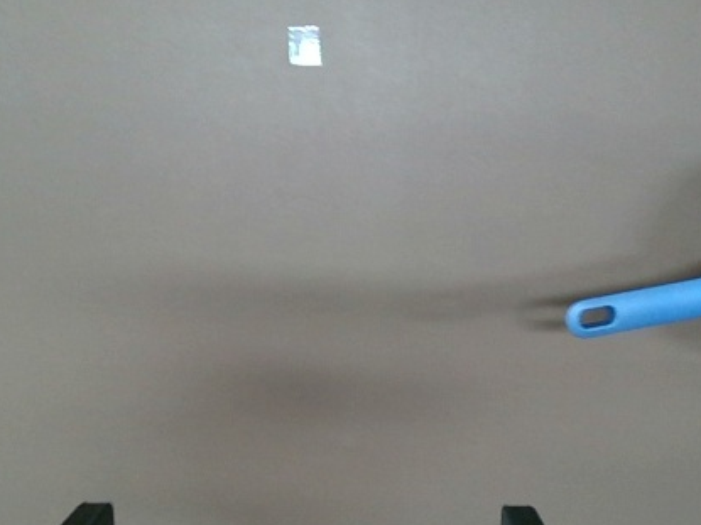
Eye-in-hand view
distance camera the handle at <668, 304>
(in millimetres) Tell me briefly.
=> About 478 mm.
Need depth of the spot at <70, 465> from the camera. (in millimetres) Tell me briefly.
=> Close to 604 mm.
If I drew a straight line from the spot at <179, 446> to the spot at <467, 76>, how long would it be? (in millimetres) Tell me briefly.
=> Roughly 416 mm in a straight line.
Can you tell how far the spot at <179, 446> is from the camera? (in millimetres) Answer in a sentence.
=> It's roughly 600 mm from the lens.
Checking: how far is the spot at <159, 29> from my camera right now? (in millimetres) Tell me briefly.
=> 543 mm, roughly.
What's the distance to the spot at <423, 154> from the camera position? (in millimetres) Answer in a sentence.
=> The depth is 558 mm.
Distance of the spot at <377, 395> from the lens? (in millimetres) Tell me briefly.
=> Close to 591 mm.
